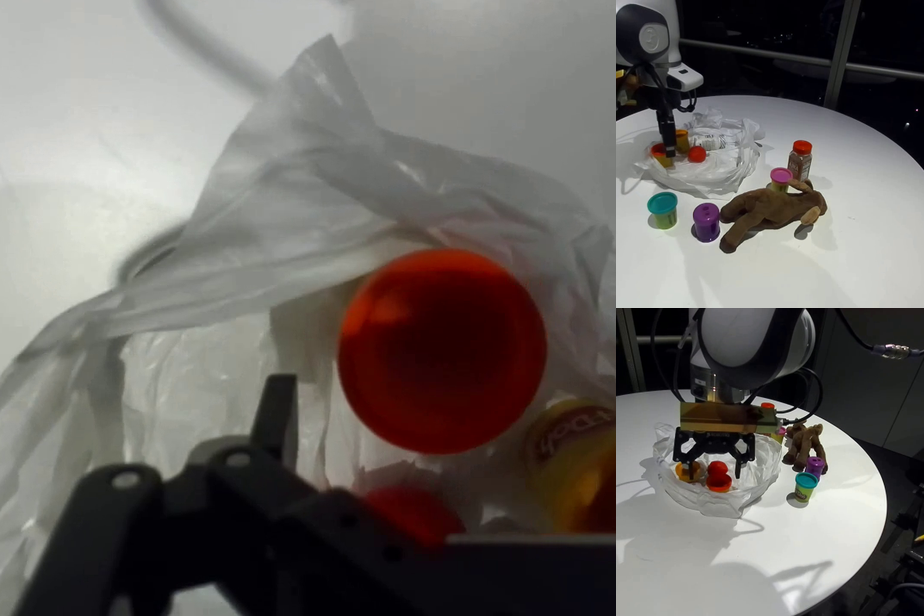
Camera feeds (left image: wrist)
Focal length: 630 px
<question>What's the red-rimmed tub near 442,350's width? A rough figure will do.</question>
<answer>It measures about 2 inches.</answer>
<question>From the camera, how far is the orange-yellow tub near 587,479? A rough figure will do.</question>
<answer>7 inches or so.</answer>
